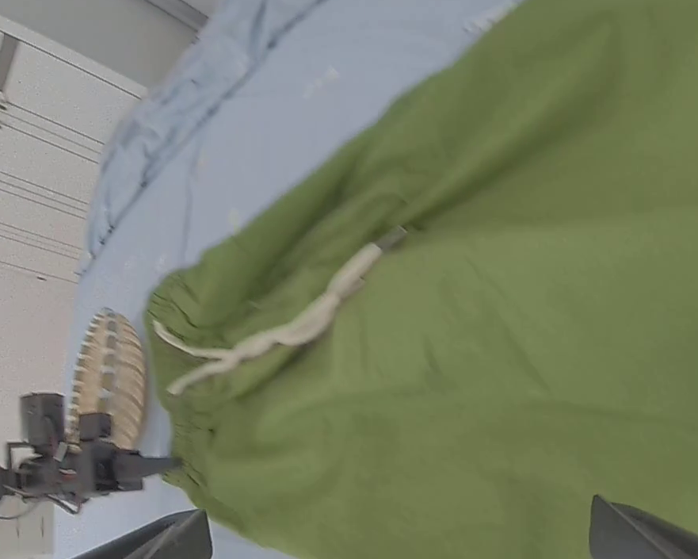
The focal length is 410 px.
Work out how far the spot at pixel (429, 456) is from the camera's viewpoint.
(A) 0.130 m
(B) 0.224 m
B
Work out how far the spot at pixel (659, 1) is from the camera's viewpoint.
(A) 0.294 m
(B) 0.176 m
B
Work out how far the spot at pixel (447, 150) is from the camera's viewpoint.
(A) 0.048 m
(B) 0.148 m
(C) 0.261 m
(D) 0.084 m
C
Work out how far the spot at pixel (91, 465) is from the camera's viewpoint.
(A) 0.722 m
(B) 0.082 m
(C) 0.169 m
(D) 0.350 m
D
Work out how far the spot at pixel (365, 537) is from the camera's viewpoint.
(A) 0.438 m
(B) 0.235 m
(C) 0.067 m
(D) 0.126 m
B
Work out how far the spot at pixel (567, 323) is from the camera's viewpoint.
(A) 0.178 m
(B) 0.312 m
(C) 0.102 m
A
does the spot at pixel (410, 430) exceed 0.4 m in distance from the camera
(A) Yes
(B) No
B
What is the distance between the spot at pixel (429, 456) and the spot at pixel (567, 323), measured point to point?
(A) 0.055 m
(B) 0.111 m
B
